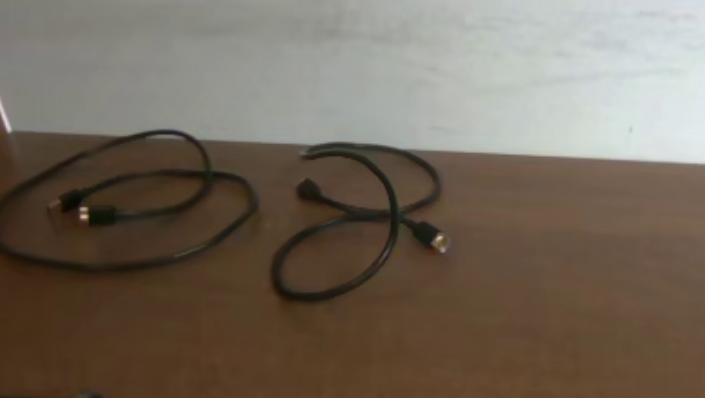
What distance is the white wall at 462,2 from the camera at?
Roughly 22 inches from the viewpoint.
Measure the straight-line distance from the spot at pixel 616,168 to the white wall at 462,2.
About 9 inches apart.
how about the spot at pixel 451,37, is it farther than 50 inches from the camera
Answer yes or no.
No
From this vantage point, how far off is the spot at pixel 126,349?
Depth: 15 inches.
What's the z-distance of the spot at pixel 440,364 from the camera?
Around 14 inches.
Which is nearest the camera out of the spot at pixel 126,386 and the spot at pixel 616,168?
It looks like the spot at pixel 126,386 is nearer.
